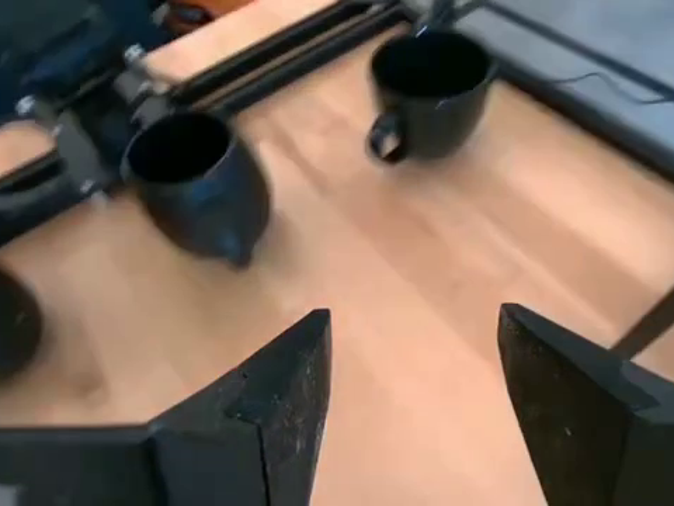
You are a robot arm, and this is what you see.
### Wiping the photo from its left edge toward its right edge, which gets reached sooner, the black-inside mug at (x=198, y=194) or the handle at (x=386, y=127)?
the black-inside mug

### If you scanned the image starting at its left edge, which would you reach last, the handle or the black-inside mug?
the handle

